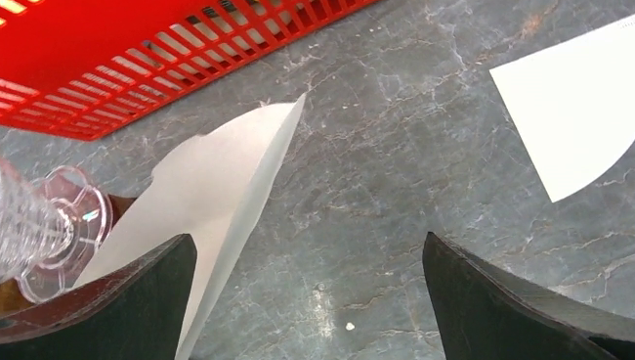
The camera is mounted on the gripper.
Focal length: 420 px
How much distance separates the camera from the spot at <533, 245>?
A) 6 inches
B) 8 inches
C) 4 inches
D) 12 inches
D
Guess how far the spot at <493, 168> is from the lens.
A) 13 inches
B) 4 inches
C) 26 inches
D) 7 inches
A
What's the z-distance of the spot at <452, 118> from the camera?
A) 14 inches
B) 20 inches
A
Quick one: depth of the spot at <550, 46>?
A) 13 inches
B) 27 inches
A
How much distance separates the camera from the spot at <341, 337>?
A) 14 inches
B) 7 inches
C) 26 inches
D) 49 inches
A
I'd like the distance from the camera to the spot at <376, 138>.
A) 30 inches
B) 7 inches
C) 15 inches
C
